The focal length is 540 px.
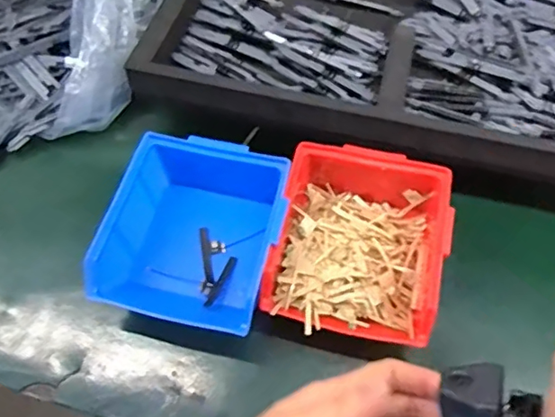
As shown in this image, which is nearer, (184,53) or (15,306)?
(15,306)

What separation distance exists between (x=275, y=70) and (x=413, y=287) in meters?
0.215

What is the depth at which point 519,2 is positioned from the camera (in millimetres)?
511

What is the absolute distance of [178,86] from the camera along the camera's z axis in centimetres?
45.2

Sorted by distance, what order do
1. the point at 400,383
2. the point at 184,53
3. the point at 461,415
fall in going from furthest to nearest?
the point at 184,53 > the point at 400,383 > the point at 461,415

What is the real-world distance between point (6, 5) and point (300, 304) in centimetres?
38.3

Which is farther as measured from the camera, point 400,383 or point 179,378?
point 179,378

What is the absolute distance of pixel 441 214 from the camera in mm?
389

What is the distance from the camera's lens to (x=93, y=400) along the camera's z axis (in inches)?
15.49

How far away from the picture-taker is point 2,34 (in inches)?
19.42

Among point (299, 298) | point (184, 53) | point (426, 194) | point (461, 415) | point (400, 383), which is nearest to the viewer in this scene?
point (461, 415)

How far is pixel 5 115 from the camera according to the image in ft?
1.633

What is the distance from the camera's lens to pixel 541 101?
1.471 feet

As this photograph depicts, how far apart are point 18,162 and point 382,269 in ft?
1.121

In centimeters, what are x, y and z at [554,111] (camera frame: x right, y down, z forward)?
(23.3, -8.2, 44.6)

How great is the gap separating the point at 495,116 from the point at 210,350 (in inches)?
11.52

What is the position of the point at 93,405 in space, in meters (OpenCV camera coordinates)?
(-0.132, 0.142, 0.392)

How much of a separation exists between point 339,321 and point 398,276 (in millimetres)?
62

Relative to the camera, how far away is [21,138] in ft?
1.598

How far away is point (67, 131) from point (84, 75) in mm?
56

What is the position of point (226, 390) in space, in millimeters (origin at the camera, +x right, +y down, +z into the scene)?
(-38, 134, 398)

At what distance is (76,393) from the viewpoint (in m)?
0.397

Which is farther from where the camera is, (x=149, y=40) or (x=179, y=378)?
(x=149, y=40)
